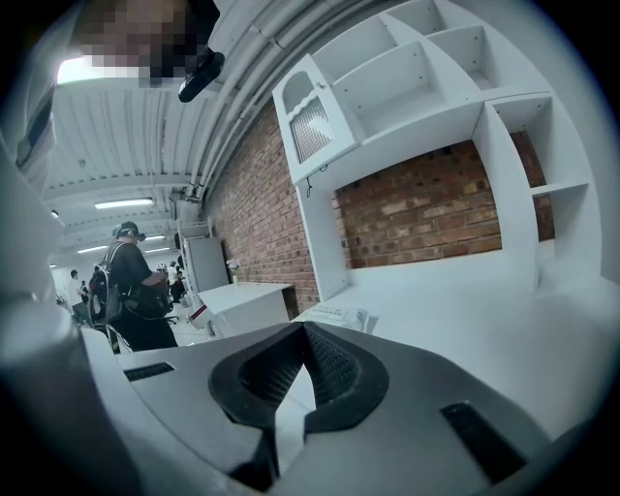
(1) Taking 500 cm as the threshold, is the spot at (207, 186) beyond it from the camera?
a. Yes
b. No
Solution: b
(2) Taking 80 cm as the threshold, is the spot at (430, 165) beyond it from the camera?
a. No
b. Yes
Solution: a
(3) Taking 30 cm as the threshold, is the spot at (445, 252) beyond it from the camera?
a. No
b. Yes
Solution: b
